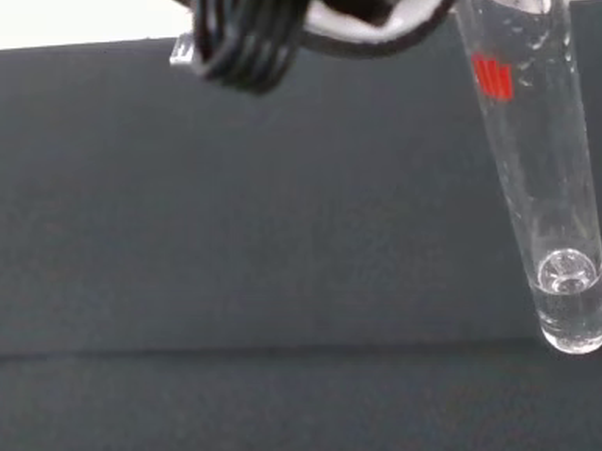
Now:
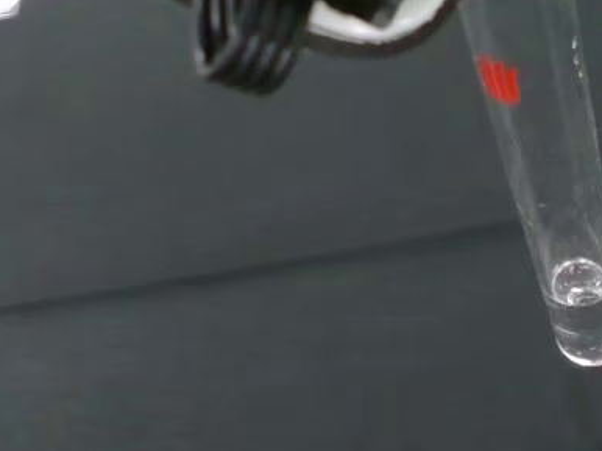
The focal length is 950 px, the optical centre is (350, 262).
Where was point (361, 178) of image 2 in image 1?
[506, 276]
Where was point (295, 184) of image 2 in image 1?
[441, 275]
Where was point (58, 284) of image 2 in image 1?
[208, 347]
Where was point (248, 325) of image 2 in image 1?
[387, 412]
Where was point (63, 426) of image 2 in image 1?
out of view
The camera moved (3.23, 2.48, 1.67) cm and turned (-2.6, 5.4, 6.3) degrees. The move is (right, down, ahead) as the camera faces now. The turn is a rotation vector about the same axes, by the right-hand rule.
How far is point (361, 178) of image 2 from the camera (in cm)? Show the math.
In image 1: (506, 276)
Lens distortion: small
Corrected for the turn = (506, 276) rotated by (2.6, -5.4, -6.3) degrees = (414, 221)
Shift in x = 414 - 361 = 53 px
Pixels from centre = 414 - 350 = 64 px
Depth = (focal length * move right - pixels from centre * move ahead) / shift = (950 * 3.23 - 64 * 1.67) / 53 = (3068.5 - 106.88) / 53 = 2961.62 / 53 = 55.9 cm
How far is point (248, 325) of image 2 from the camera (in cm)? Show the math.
In image 1: (387, 412)
Lens distortion: small
Corrected for the turn = (387, 412) rotated by (2.6, -5.4, -6.3) degrees = (311, 368)
Shift in x = 311 - 248 = 63 px
Pixels from centre = 311 - 350 = -39 px
Depth = (focal length * move right - pixels from centre * move ahead) / shift = (950 * 3.23 - (-39) * 1.67) / 63 = (3068.5 - (-65.13)) / 63 = 3133.63 / 63 = 49.7 cm
